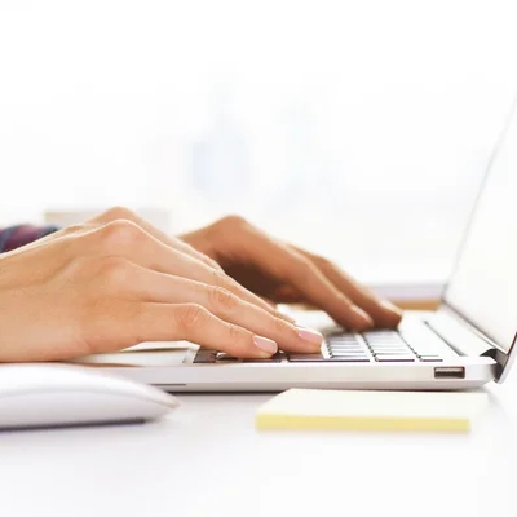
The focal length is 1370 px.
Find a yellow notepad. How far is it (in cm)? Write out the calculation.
Location: (372, 410)
Edge pixels: (256, 415), (486, 405)
Apparent size = √((486 − 256)² + (415 − 405)²) = 230 px
True size ≈ 8.4 cm
Distance from the camera = focal length × true size ÷ apparent size = 1370 × 8.4 ÷ 230 = 50.0 cm
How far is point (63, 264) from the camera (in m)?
0.597
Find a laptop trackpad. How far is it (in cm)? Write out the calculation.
Location: (142, 354)
Edge pixels: (69, 361), (197, 347)
Apparent size = √((197 − 69)² + (361 − 347)²) = 129 px
True size ≈ 5.9 cm
Distance from the camera = focal length × true size ÷ apparent size = 1370 × 5.9 ÷ 129 = 62.7 cm
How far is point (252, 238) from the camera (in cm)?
75.1
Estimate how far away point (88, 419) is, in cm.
49.3
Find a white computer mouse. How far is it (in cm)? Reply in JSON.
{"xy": [18, 400], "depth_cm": 48.0}
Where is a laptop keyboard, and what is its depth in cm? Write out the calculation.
Location: (347, 352)
Edge pixels: (194, 359), (434, 347)
Apparent size = √((434 − 194)² + (359 − 347)²) = 240 px
True size ≈ 10.7 cm
Distance from the camera = focal length × true size ÷ apparent size = 1370 × 10.7 ÷ 240 = 61.1 cm
